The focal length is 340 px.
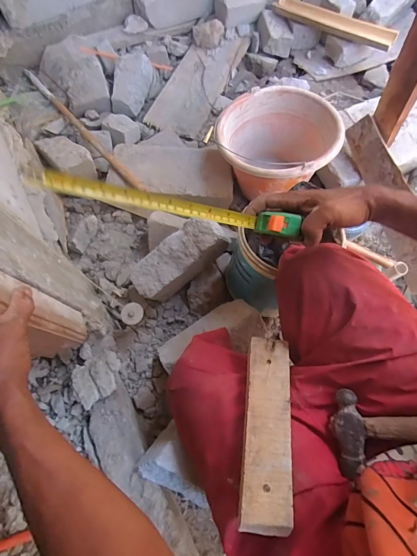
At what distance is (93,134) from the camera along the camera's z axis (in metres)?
0.82

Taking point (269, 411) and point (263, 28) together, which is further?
point (263, 28)

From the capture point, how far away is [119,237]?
753 millimetres

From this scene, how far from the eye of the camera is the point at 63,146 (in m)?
0.78

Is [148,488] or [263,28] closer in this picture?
[148,488]

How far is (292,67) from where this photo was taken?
3.158ft

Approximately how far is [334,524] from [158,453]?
0.26 meters

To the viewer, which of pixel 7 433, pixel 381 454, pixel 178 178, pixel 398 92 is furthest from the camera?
pixel 178 178

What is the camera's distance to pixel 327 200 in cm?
37.0

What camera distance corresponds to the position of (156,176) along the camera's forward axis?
774 mm

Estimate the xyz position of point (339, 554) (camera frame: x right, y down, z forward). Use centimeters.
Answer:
(13.3, 28.0, 34.1)

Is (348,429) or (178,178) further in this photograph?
(178,178)

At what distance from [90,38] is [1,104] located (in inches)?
12.84

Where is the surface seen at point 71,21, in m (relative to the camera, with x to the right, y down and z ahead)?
(-0.358, -0.670, 0.883)

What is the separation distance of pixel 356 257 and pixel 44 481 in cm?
42.4

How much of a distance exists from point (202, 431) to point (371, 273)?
12.18 inches

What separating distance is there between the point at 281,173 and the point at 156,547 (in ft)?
1.95

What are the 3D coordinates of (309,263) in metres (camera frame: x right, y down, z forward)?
(0.130, -0.018, 0.436)

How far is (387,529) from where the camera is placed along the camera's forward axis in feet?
0.81

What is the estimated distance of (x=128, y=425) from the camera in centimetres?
59.2

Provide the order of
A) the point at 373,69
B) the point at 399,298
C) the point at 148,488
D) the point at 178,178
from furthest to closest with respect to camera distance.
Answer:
the point at 373,69 → the point at 178,178 → the point at 148,488 → the point at 399,298

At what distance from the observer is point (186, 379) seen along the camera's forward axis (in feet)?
1.61

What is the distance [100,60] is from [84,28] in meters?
0.09
